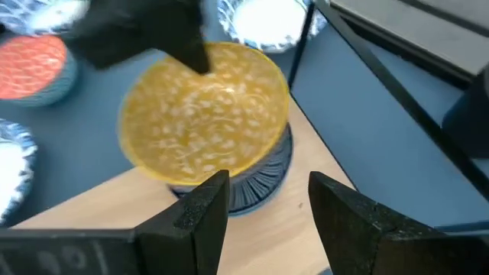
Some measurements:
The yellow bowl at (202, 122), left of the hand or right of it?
left
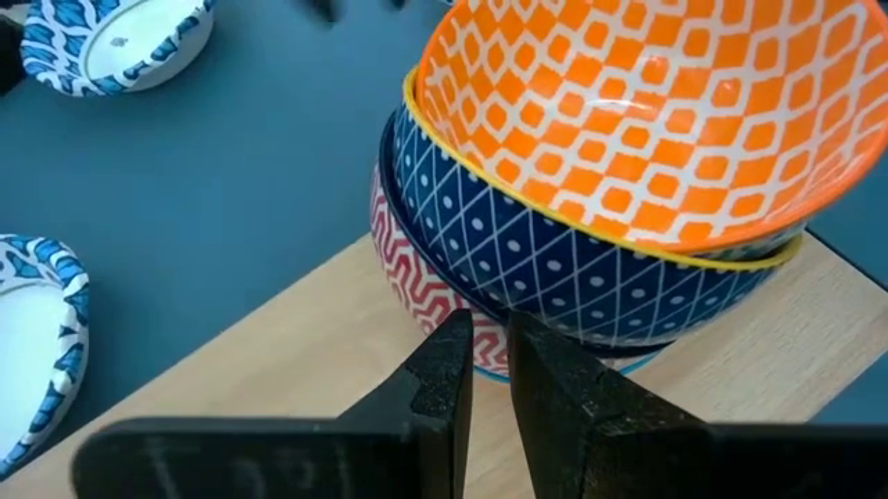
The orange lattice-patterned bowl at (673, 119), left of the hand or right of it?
right
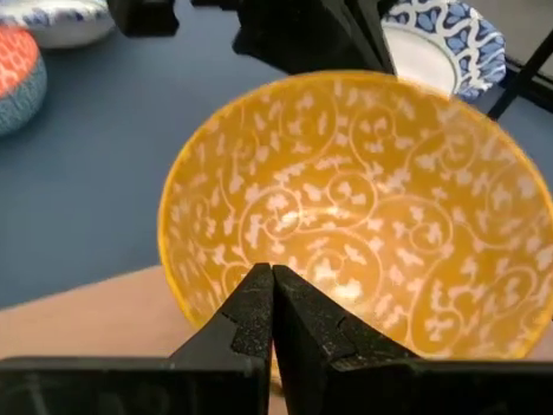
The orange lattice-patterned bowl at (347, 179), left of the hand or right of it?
right
